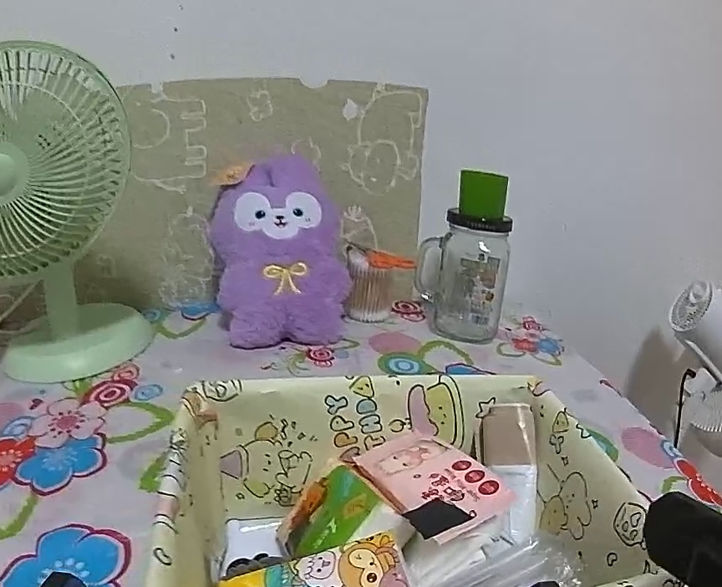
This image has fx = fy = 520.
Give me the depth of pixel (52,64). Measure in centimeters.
roughly 32.4 cm
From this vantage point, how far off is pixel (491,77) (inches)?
roughly 24.4 in
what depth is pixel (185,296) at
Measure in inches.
roughly 24.4 in
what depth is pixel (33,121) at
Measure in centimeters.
roughly 32.6 cm
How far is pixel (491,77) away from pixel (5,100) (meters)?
roughly 0.543 m
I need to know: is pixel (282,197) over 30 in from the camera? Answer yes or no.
no
